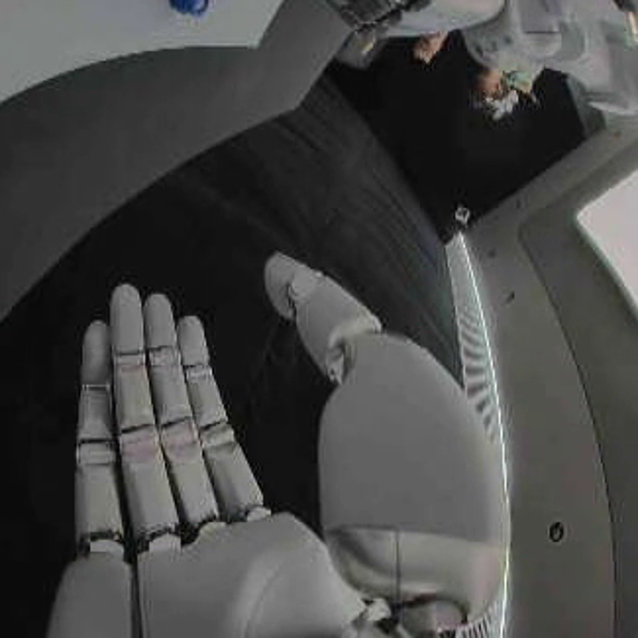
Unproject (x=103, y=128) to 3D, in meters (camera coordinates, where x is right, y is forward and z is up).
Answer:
(-0.155, 0.141, 0.125)

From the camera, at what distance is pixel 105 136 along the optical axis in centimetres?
14.9

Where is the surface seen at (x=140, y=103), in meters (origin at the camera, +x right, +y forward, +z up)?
(-0.138, 0.163, 0.152)

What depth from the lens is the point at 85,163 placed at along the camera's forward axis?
0.144m

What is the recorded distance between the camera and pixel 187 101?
0.227m

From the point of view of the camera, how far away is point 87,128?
12.5cm

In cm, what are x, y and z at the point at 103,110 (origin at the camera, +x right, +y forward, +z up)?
(-14.5, 13.0, 12.9)

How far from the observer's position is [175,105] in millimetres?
214

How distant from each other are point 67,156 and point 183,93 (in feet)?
0.430

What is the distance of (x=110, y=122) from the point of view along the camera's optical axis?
0.145 metres

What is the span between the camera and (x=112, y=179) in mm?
193

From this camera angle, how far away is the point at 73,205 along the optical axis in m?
0.156

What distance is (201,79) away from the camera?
0.220 meters

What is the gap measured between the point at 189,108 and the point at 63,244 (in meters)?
0.176
